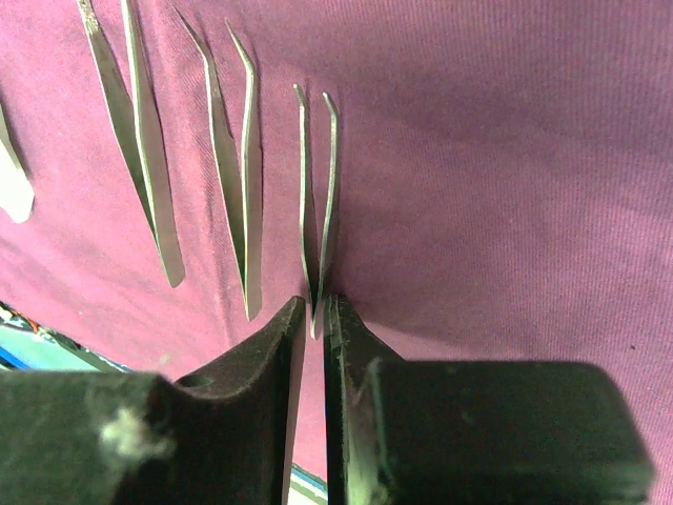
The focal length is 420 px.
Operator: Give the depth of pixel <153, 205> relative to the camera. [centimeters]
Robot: 15.3 cm
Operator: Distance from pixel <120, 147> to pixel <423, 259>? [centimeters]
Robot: 10.8 cm
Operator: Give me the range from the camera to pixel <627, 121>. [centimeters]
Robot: 7.1 cm
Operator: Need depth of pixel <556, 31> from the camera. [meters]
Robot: 0.067 m
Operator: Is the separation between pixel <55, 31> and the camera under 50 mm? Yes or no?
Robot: no
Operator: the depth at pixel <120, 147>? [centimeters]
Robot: 14.0 cm
